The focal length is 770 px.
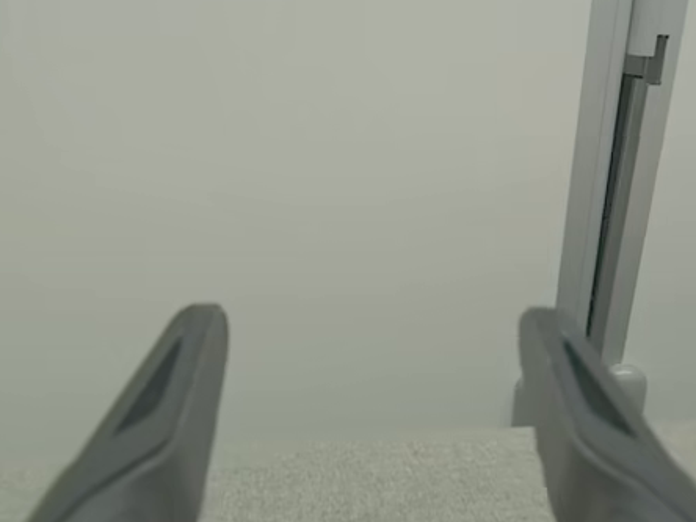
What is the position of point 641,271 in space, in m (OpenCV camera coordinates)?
(0.232, 0.009, 0.591)

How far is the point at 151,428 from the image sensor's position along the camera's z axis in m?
0.081

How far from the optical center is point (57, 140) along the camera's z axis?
530 mm

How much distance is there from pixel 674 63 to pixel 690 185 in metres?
0.094

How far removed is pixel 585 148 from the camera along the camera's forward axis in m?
0.554

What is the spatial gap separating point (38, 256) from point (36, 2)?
172mm

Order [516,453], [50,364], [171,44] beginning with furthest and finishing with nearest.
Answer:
[50,364] → [171,44] → [516,453]

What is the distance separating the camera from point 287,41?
0.515 metres

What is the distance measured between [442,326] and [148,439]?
52.7 centimetres

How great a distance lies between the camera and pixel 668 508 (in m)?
0.070

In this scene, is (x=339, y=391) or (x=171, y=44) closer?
(x=171, y=44)

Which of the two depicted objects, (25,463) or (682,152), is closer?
(25,463)

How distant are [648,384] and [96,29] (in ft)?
1.636

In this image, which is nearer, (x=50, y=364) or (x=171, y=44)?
(x=171, y=44)

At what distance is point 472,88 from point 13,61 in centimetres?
30.3

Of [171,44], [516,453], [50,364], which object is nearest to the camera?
[516,453]

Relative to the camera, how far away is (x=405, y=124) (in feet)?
1.767

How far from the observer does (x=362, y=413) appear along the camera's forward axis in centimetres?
61.7

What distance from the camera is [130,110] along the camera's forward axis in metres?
0.526

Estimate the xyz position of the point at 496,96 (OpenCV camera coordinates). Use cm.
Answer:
(10.5, -11.5, 53.6)

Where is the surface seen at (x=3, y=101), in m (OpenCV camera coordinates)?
(-0.224, -0.105, 0.518)

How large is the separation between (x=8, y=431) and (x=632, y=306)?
0.498m

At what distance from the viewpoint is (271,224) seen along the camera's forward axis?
0.559m
